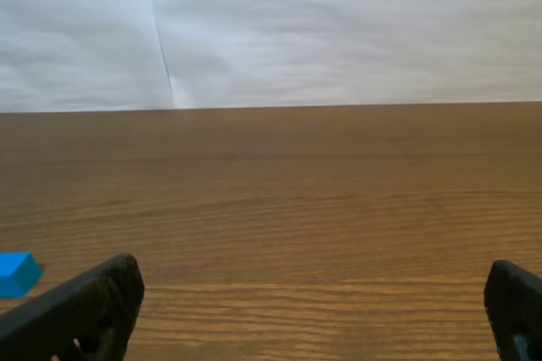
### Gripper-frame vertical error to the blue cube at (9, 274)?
down: 0.141m

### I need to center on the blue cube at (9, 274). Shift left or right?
left

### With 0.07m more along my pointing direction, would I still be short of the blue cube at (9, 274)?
yes

